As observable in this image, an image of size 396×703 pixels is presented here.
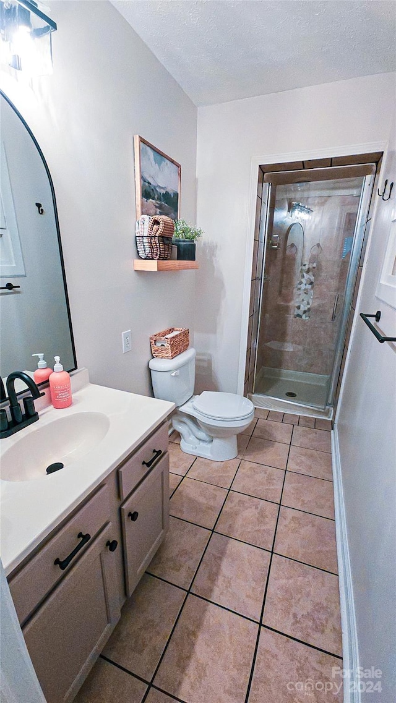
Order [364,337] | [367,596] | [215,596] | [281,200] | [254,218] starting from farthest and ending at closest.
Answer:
[281,200] → [254,218] → [364,337] → [215,596] → [367,596]

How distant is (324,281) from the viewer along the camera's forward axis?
298 centimetres

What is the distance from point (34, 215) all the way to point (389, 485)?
1496 millimetres

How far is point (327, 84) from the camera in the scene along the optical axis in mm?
1901

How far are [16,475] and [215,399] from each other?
4.46 feet

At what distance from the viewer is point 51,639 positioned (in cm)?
76

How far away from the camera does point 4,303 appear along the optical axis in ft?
3.36

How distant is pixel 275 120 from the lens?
2.08m

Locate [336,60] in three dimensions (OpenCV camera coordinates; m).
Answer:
(0.76, -1.61, 1.68)

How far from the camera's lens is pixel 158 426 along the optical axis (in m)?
1.21

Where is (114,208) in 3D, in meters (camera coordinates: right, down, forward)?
(-0.41, -0.70, 1.48)

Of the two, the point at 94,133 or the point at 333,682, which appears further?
the point at 94,133

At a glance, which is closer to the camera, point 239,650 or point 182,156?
point 239,650

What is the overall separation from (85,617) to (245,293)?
7.03ft

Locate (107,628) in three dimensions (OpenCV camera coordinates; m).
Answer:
(-0.31, 0.95, 1.04)

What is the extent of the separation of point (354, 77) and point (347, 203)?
35.4 inches

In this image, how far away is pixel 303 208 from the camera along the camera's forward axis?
9.40 ft

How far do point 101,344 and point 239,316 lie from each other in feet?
4.44

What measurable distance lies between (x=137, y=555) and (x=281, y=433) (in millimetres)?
1599

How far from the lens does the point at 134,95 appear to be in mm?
1537

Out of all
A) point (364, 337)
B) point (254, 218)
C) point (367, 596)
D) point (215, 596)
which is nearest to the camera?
point (367, 596)

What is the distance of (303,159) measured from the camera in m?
2.08
